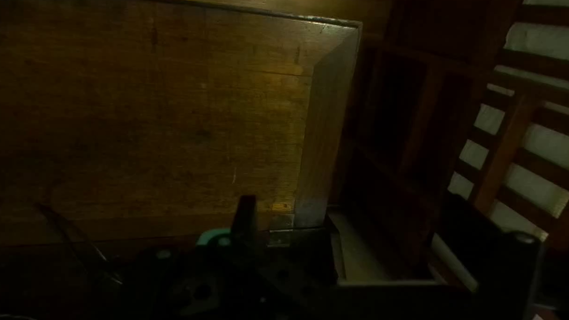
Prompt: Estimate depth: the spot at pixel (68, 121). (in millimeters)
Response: 421 mm.

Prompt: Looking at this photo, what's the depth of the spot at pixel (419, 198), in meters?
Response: Somewhere near 1.042 m.

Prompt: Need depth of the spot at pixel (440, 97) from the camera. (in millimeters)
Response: The spot at pixel (440, 97) sits about 1015 mm away.

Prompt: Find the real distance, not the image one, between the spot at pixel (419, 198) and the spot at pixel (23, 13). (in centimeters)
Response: roughly 100.5 cm

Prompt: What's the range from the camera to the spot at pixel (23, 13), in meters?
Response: About 0.361 m.

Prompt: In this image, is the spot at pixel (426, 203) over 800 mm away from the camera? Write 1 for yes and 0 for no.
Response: 1

